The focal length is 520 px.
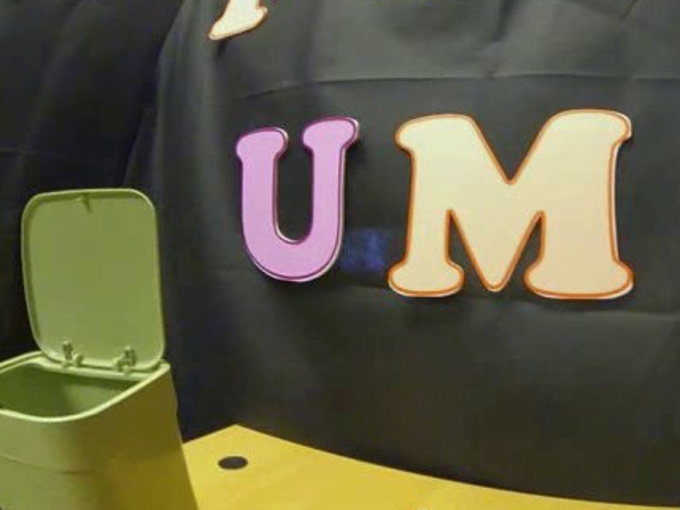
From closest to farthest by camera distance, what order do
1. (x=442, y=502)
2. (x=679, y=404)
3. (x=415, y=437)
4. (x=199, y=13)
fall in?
(x=679, y=404) < (x=442, y=502) < (x=415, y=437) < (x=199, y=13)

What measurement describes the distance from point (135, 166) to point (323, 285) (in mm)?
674

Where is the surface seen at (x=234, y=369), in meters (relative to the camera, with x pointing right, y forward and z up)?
(-0.221, 1.006, -0.239)

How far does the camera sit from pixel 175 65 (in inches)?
46.44

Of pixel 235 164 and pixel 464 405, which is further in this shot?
pixel 235 164

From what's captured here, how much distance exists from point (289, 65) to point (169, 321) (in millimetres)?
627

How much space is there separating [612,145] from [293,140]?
549 millimetres

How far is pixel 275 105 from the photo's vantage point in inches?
38.32

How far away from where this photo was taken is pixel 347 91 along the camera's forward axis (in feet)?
2.91

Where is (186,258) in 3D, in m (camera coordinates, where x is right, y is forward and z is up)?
(-0.330, 1.077, 0.003)

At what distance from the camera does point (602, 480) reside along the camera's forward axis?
61.1 centimetres

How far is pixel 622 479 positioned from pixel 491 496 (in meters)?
0.20

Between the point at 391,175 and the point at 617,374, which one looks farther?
the point at 391,175

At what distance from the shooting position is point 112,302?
54.2cm

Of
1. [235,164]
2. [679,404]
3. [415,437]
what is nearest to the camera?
[679,404]

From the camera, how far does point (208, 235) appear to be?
1038mm

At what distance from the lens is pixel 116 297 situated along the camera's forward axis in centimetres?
54.2

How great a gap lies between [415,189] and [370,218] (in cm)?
9.0

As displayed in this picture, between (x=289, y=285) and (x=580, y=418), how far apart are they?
54.5 centimetres

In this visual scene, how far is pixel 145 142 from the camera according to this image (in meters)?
1.22

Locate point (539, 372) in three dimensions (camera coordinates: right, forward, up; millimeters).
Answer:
(273, 669, -184)

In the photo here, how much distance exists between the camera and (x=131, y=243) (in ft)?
1.75

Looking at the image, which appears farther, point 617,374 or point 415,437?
point 415,437
